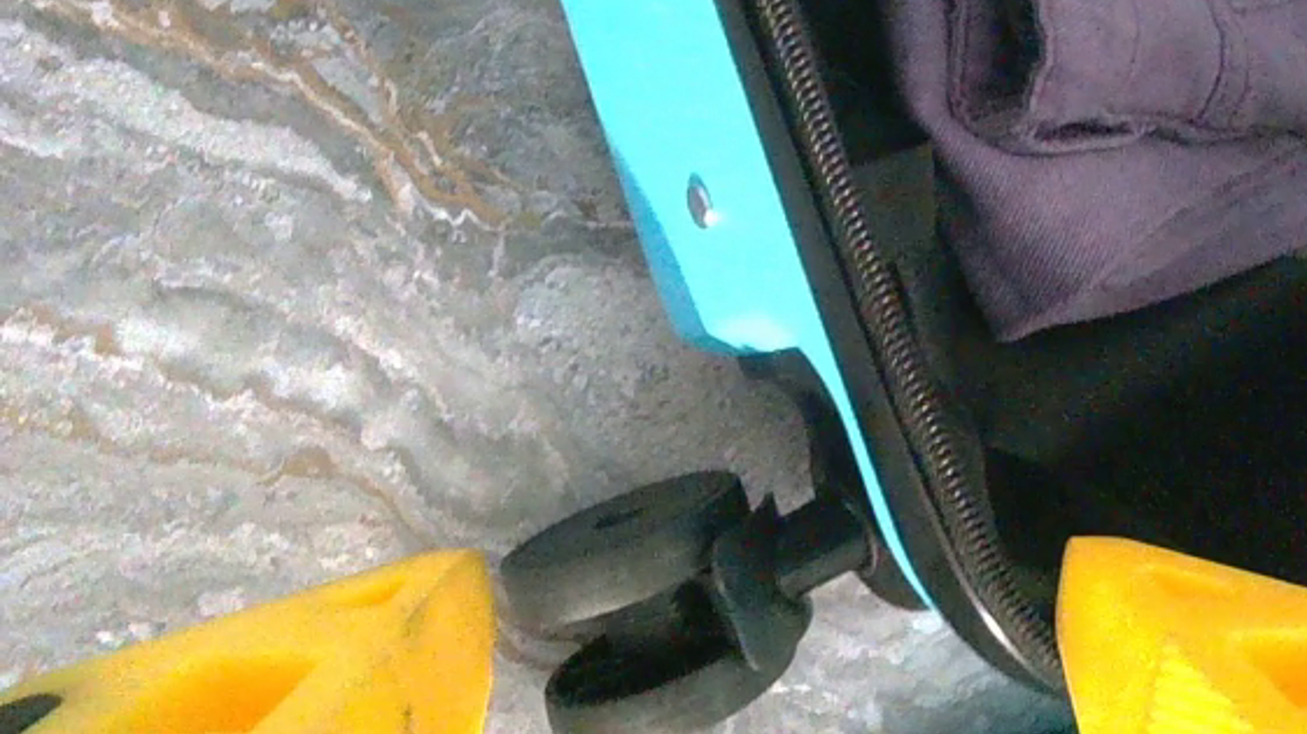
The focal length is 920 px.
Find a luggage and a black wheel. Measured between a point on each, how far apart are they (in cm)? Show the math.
Luggage: pixel (1100, 411), depth ≈ 24.6 cm
Black wheel: pixel (634, 546), depth ≈ 18.1 cm
Difference in the image plane ≈ 11.8 cm
Depth difference = 24.6 − 18.1 = 6.5 cm
Straight-line distance = √(difference in the image plane² + depth difference²) = √(11.8² + 6.5²) = 13.5 cm
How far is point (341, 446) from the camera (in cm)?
21.4
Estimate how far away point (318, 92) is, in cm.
22.6
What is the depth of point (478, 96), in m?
0.242
